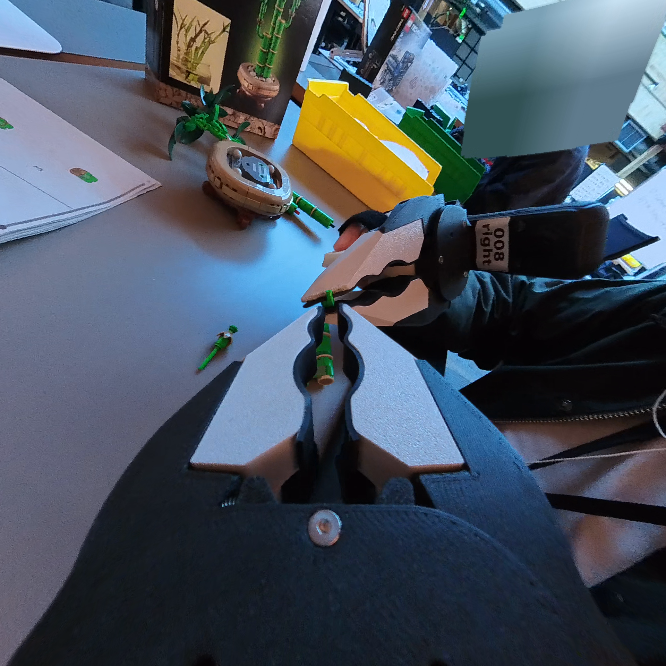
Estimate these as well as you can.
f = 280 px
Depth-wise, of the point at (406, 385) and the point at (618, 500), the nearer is the point at (406, 385).
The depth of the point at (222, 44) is 0.369 meters.
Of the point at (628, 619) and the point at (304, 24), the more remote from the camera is the point at (304, 24).
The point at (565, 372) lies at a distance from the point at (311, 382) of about 0.279 meters.
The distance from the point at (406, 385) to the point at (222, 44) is 0.516 meters.
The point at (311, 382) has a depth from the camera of 0.268 meters.
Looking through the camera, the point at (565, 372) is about 0.307 meters away.
